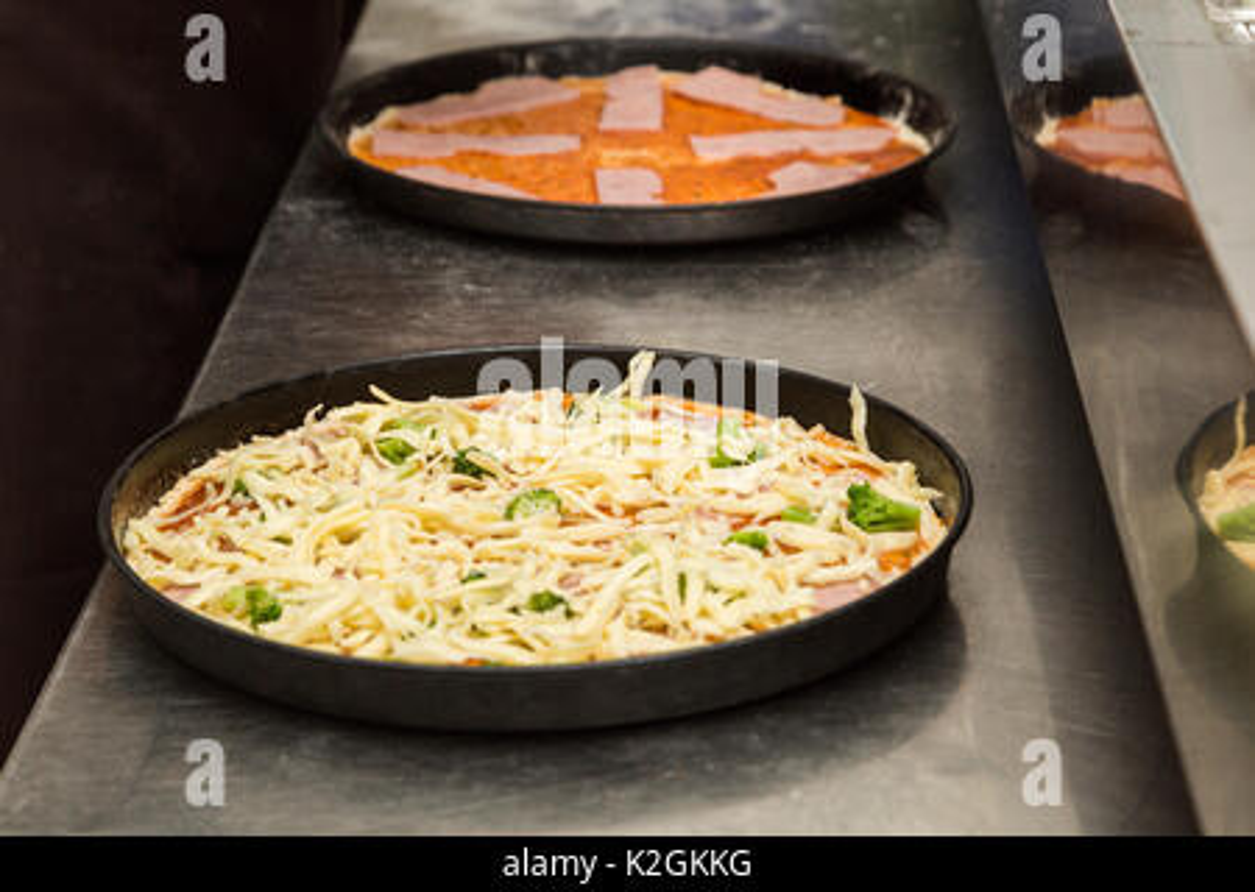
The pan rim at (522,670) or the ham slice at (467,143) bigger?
Going with the pan rim.
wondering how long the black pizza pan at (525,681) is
About 288mm.
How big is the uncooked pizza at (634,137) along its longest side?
Maybe 335mm.
